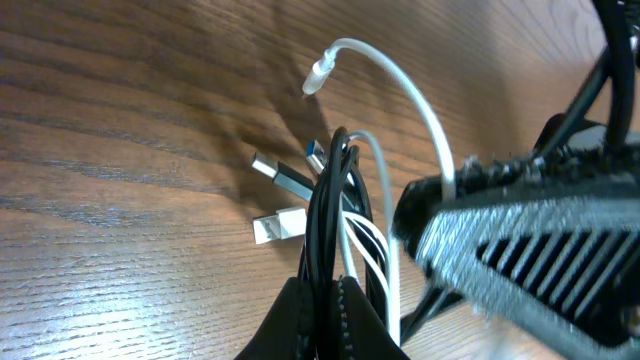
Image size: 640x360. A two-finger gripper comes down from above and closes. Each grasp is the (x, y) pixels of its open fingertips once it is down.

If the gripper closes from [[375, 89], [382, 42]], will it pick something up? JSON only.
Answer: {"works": true}

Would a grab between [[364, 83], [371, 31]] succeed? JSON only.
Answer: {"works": true}

